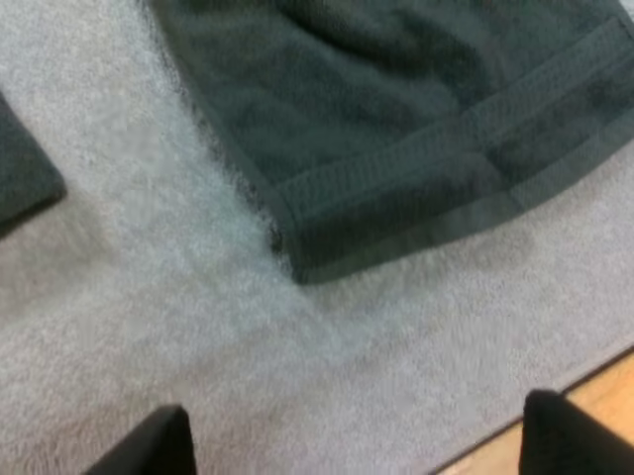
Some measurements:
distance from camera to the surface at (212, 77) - 334 millimeters
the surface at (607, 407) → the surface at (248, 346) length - 206 millimeters
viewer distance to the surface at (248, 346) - 311 millimeters
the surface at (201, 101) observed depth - 331 millimeters
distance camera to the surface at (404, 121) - 343 millimeters
